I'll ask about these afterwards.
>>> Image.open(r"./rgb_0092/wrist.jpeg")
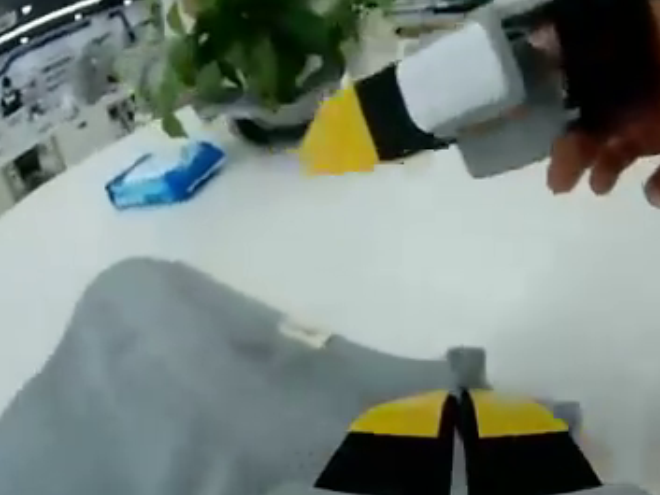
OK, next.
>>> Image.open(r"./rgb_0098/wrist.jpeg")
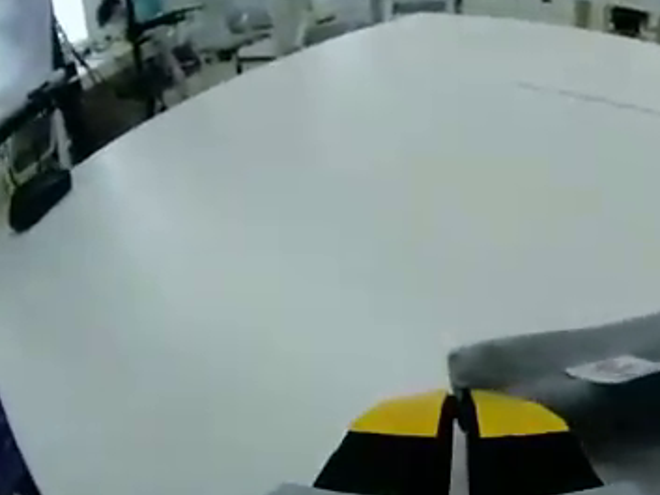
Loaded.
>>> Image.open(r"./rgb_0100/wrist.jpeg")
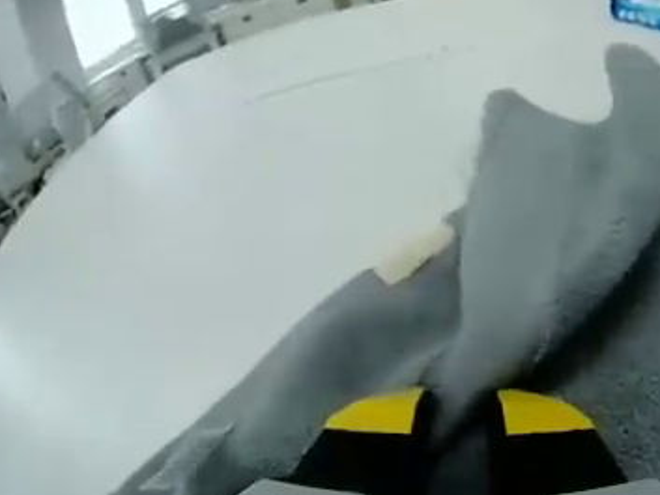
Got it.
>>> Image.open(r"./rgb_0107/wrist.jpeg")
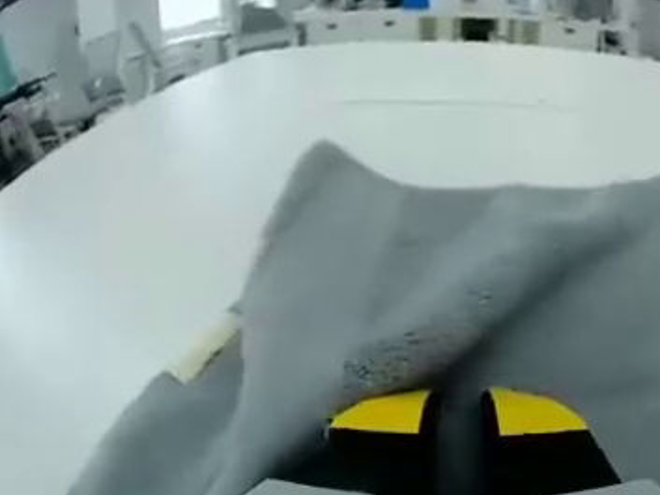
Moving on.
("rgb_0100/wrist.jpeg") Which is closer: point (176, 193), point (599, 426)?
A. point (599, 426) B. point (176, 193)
A
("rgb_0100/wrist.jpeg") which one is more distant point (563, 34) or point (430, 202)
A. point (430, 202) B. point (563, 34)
B
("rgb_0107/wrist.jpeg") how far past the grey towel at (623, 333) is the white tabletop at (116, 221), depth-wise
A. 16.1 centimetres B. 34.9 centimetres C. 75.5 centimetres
A
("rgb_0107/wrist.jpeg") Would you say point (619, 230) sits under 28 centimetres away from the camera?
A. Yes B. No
A
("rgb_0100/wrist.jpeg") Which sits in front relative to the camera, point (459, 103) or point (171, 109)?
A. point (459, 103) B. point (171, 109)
A
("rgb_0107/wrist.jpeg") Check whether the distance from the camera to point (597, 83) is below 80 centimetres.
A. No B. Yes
B
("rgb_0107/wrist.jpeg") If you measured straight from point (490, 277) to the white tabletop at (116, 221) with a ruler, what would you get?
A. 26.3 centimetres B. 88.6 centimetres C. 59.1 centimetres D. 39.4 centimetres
A
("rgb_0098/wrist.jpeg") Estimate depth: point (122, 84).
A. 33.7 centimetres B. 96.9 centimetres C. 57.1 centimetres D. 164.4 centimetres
D
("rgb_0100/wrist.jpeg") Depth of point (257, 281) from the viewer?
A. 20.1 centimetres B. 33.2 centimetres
A
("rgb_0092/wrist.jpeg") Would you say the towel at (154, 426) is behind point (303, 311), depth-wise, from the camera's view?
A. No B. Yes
A
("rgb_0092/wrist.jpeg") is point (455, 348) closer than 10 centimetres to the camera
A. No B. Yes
A
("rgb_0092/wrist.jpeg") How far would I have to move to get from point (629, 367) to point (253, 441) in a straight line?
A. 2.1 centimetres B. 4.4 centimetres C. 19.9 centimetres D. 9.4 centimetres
C
